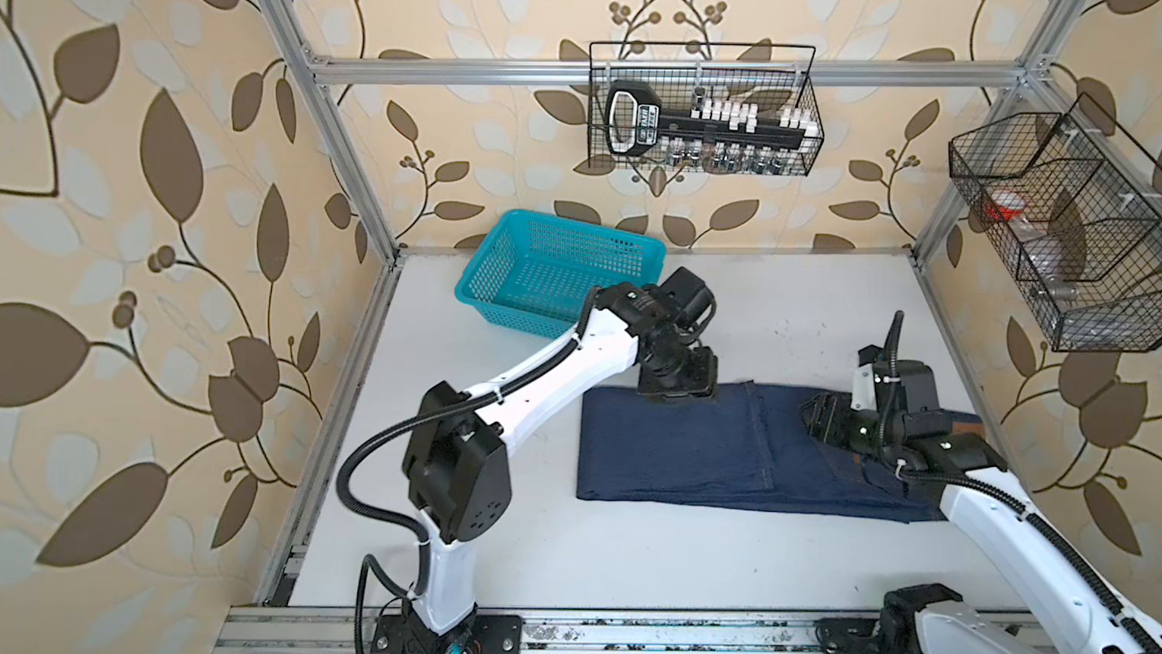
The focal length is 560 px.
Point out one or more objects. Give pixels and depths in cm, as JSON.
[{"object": "red capped clear container", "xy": [1009, 204], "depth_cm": 82.3}, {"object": "black socket tool set", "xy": [704, 133], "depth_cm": 86.0}]
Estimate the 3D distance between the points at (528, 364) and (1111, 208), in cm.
80.0
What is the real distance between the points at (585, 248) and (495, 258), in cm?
18.3
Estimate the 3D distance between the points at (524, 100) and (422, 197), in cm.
32.5
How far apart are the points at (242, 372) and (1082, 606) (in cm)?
98.0
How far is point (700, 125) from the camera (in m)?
0.85
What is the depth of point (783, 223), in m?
1.22
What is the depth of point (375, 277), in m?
1.25
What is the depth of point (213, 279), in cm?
75.2
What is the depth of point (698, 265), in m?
1.27
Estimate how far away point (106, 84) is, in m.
0.60
